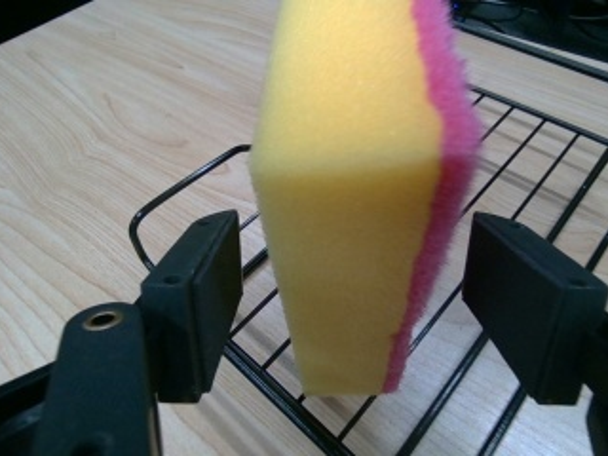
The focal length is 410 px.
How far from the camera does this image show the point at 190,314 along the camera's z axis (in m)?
0.07

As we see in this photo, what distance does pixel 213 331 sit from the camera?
0.08 metres

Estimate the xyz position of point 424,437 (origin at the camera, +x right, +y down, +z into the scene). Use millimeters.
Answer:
(47, 81, 157)

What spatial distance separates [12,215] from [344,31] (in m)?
0.26

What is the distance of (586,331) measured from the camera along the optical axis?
71 mm

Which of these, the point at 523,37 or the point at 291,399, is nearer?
the point at 291,399

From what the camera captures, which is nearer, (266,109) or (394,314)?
(266,109)

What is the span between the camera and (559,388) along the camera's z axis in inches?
2.98

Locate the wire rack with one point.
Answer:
(574, 133)

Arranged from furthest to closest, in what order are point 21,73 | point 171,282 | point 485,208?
point 21,73 → point 485,208 → point 171,282

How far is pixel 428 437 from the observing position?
0.516 ft

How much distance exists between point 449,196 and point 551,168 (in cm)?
21.8

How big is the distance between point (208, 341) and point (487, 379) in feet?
0.45

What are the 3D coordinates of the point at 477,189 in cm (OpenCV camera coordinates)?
(9.9, -2.2, 23.0)

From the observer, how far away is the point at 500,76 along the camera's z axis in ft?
0.95

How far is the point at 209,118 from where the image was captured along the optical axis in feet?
0.96

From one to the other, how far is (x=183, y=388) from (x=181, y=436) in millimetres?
110

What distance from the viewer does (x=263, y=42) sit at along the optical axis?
34.9 centimetres
